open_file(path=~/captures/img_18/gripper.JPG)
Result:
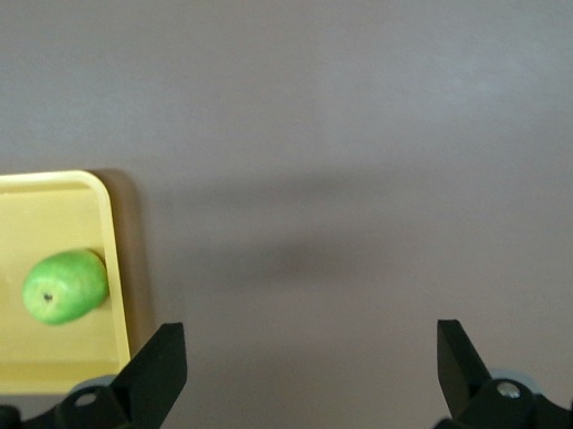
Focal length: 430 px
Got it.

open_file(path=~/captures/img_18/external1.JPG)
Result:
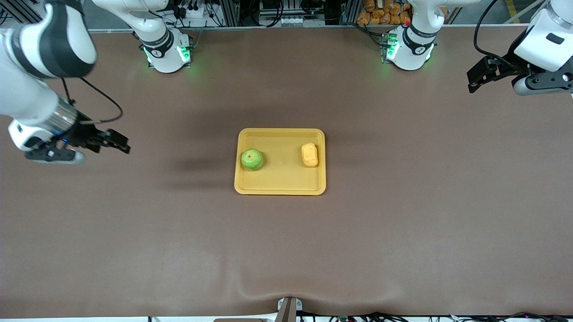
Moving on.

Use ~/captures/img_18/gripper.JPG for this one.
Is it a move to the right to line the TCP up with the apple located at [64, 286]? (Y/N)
N

